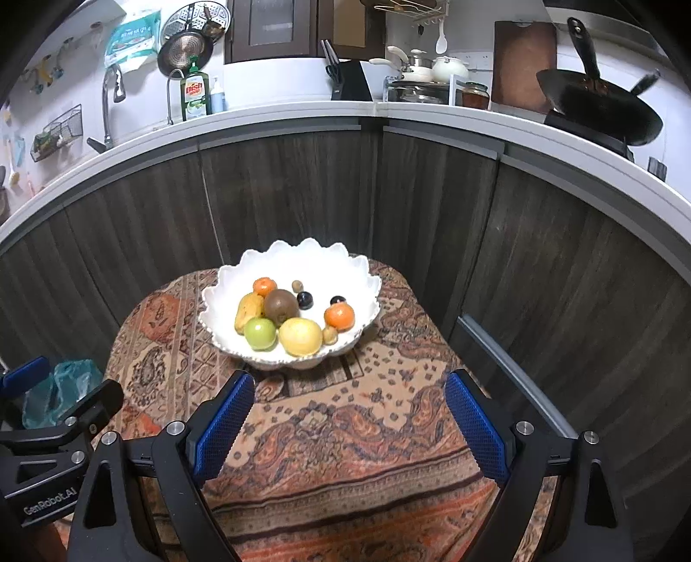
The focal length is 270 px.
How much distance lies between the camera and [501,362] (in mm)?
444

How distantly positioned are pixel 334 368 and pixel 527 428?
316 millimetres

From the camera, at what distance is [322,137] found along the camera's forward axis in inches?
22.06

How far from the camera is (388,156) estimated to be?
0.593m

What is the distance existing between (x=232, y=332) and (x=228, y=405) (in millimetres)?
334

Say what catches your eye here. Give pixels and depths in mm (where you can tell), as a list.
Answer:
- patterned cloth (346,423): 301 mm
- wok (600,113)
- white scalloped bowl (346,268): 474 mm

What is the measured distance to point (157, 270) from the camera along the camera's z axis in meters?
0.563

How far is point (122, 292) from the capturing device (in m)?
0.536

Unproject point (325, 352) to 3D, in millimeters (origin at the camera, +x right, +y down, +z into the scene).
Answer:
(-29, 66, 318)

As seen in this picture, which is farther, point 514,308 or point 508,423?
point 514,308

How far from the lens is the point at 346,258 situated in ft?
1.567

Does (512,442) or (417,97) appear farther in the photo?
(417,97)

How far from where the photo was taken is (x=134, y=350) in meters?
0.356

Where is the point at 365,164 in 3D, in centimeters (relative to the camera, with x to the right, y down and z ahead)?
(4.1, -35.4, 65.1)

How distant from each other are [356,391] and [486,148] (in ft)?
1.372

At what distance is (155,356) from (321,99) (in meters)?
1.132

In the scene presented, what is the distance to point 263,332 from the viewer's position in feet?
1.173
